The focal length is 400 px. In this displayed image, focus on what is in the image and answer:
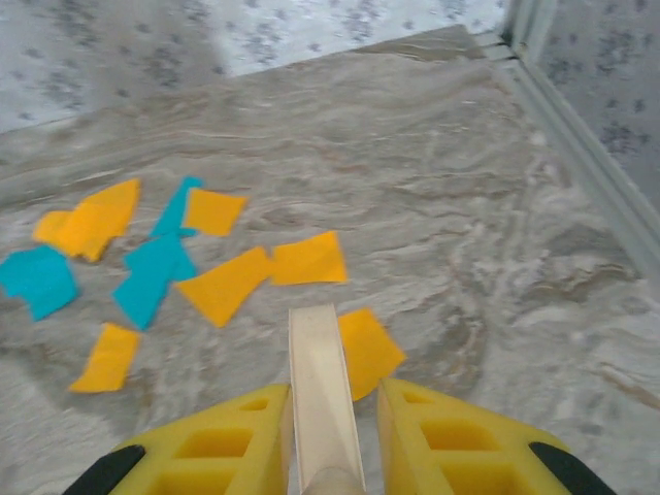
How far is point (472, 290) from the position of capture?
0.31 metres

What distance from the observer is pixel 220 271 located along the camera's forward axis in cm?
34.6

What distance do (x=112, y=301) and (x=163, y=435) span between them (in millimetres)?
319

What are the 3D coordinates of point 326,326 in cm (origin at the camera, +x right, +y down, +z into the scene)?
(-0.1, 2.0, 10.5)

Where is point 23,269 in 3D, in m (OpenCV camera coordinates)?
(-0.286, 0.020, 0.369)

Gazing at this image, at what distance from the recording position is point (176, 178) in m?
0.41

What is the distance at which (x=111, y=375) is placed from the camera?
0.31m

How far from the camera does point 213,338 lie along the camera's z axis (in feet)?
1.04

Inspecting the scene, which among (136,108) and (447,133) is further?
(136,108)

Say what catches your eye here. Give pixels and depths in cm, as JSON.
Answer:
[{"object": "scraps", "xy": [156, 268], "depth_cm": 35.5}]

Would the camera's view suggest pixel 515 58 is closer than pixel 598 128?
No

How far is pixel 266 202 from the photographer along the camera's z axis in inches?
14.96

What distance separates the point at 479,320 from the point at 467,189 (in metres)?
0.12

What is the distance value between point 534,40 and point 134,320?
1.742 feet

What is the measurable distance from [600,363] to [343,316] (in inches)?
7.20

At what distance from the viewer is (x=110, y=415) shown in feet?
0.96

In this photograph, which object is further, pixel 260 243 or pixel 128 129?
pixel 128 129

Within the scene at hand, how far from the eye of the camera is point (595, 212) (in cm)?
33.7
